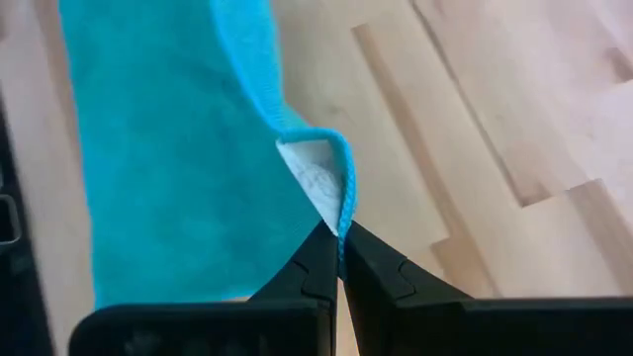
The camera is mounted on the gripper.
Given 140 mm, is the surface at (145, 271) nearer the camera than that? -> No
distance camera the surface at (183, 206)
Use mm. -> ~236 mm
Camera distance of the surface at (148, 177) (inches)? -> ~9.7 in
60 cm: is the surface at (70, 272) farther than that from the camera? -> No
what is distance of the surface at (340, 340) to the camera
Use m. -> ~0.205 m
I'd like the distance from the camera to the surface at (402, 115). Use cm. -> ~21.0 cm
